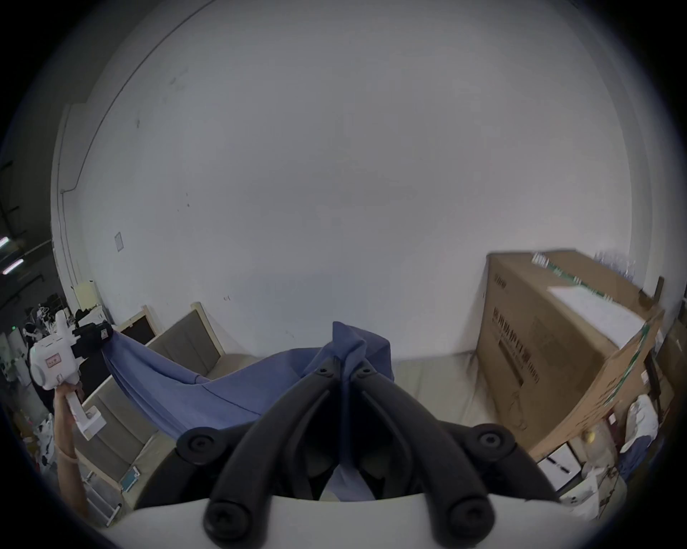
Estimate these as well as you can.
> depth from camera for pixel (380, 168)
Estimated at 63.9 cm.
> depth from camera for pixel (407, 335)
Estimated at 86.4 cm.
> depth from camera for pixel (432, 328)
Estimated at 83.1 cm.
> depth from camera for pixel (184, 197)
Estimated at 79.6 cm.
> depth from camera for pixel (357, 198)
Estimated at 69.1 cm.
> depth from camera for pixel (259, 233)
Estimated at 80.2 cm.
